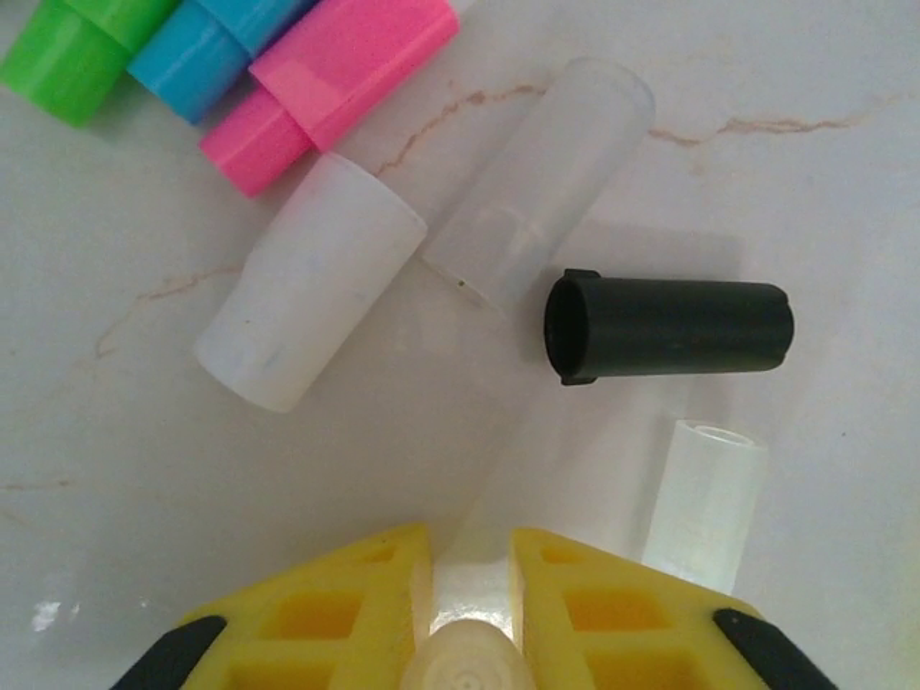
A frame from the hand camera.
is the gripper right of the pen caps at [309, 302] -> yep
